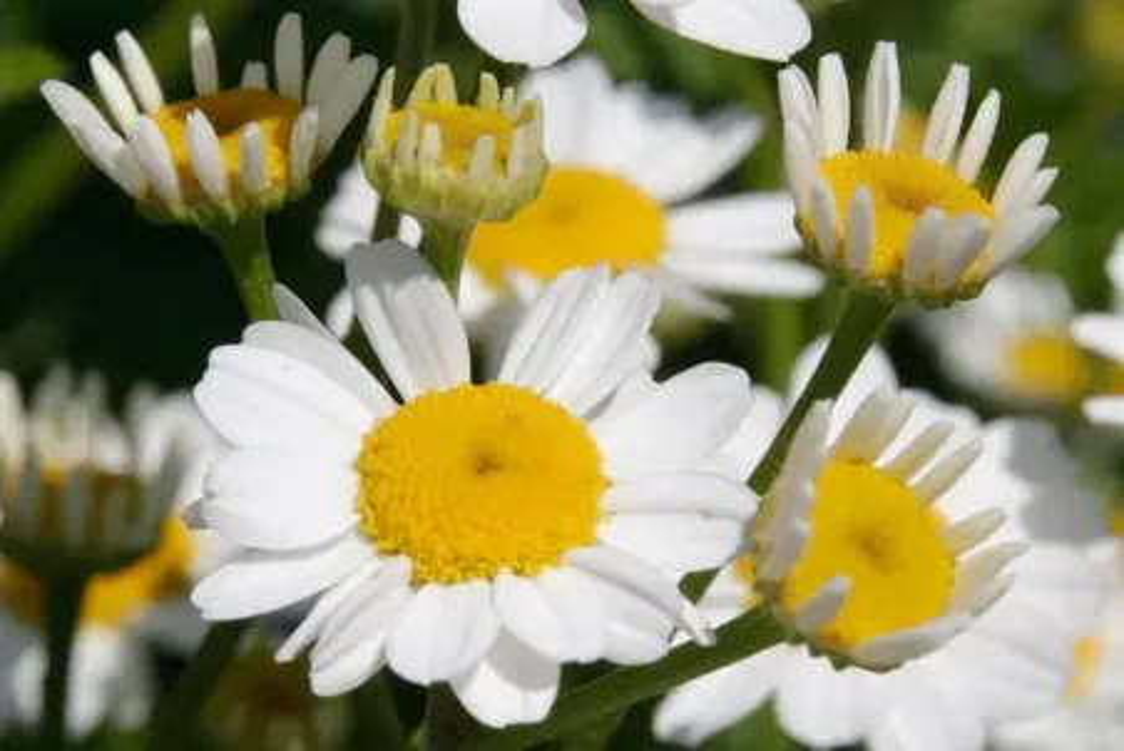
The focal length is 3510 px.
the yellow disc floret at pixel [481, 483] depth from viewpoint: 22.6cm
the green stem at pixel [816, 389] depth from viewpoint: 23.9cm
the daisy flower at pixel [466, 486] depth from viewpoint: 22.6cm
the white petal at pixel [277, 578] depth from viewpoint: 22.1cm
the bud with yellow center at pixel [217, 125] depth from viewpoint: 24.5cm
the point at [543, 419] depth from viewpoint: 23.2cm
